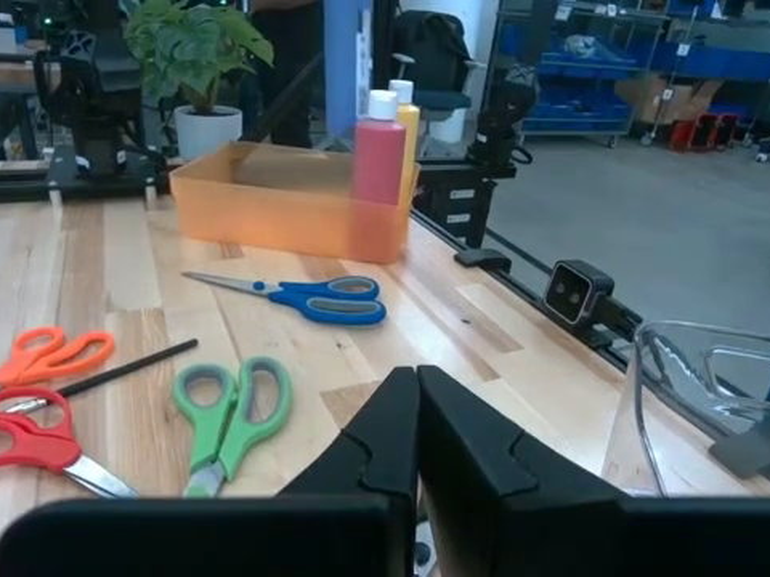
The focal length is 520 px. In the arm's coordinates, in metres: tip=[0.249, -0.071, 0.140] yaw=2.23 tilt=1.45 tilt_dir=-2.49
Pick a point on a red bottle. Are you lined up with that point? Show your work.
Red bottle: pixel (379, 145)
Where the gripper would land, going straight down: below the picture
Gap right in the picture ≈ -0.004 m
Gap up in the picture ≈ 0.411 m
Picture right, in the arm's axes = (cos(yaw), sin(yaw)) = (cos(2.23), sin(2.23)) = (-0.612, 0.790)
Picture up, in the arm's axes = (-sin(yaw), cos(yaw)) = (-0.790, -0.612)
Move = gap right · picture right + gap up · picture up = -0.004 · (-0.612, 0.790) + 0.411 · (-0.790, -0.612) = (-0.322, -0.255) m
New position = tip + move = (0.249, -0.071) + (-0.322, -0.255) = (-0.073, -0.326) m
Distance to move = √((-0.322)² + (-0.255)²) = 0.411 m
Lined up (within 0.02 m)? 0.411 ≥ 0.02, so no
